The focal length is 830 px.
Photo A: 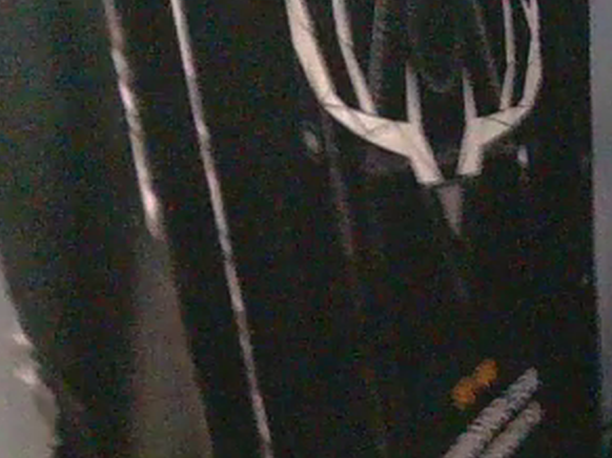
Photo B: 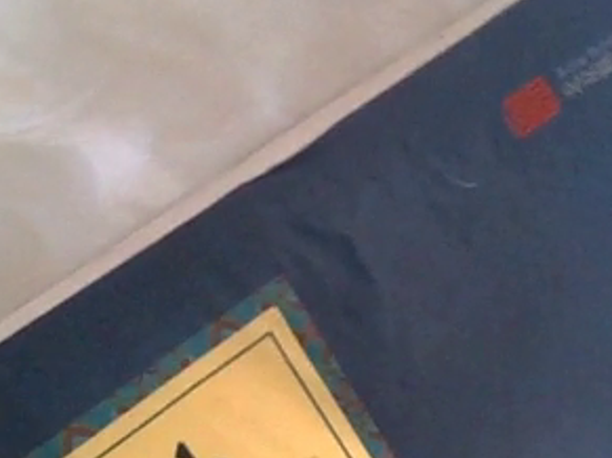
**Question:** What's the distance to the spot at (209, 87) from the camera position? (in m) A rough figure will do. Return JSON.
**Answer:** {"answer_m": 0.10}

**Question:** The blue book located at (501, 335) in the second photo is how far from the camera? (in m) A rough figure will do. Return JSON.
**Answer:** {"answer_m": 0.11}

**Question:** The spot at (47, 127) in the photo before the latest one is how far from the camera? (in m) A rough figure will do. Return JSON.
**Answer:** {"answer_m": 0.05}

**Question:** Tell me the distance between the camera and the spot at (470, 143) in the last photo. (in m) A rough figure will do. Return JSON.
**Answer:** {"answer_m": 0.11}

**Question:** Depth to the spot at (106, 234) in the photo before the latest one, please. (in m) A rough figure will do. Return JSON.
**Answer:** {"answer_m": 0.05}

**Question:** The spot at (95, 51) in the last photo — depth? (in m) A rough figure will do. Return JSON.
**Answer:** {"answer_m": 0.09}

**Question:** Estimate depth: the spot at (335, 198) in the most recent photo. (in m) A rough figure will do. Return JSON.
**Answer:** {"answer_m": 0.10}

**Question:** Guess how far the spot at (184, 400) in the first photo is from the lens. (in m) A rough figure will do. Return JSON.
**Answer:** {"answer_m": 0.05}

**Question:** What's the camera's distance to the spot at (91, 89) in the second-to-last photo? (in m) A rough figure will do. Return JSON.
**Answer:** {"answer_m": 0.05}

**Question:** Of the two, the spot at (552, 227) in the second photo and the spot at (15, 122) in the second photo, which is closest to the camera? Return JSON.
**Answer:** {"answer": "spot at (15, 122) in the second photo"}

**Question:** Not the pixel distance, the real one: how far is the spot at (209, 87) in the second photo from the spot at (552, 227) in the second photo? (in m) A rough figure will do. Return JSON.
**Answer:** {"answer_m": 0.05}

